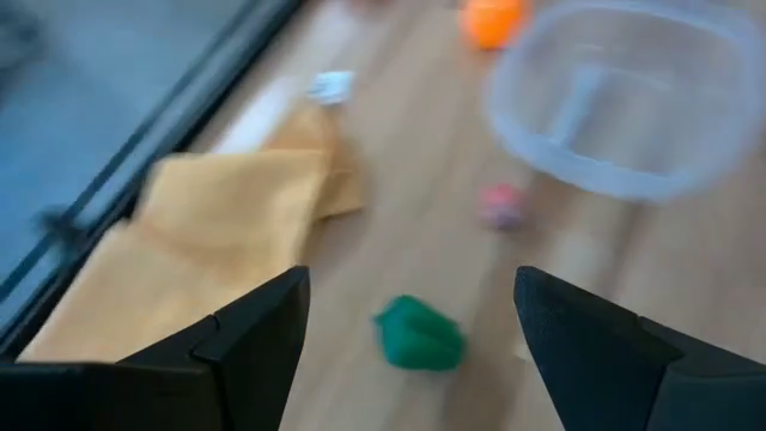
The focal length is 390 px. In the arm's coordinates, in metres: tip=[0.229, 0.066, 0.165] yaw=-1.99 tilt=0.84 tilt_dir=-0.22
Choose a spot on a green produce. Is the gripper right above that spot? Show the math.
Green produce: pixel (419, 333)
Going straight down, the gripper lands at: (454, 357)
Error right in the image ~ -0.019 m
Error up in the image ~ 0.013 m
Image right, in the arm's axes = (cos(yaw), sin(yaw)) = (cos(-1.99), sin(-1.99)) = (-0.407, -0.913)
Image up, in the arm's axes = (-sin(yaw), cos(yaw)) = (0.913, -0.407)
Move = error right * image right + error up * image up = -0.019 * (-0.407, -0.913) + 0.013 * (0.913, -0.407) = (0.020, 0.012) m
New position = tip + move = (0.229, 0.066) + (0.020, 0.012) = (0.249, 0.078) m
Distance to move = sqrt(0.020**2 + 0.012**2) = 0.023 m
Lined up (within 0.02 m)? 0.023 >= 0.02, so no
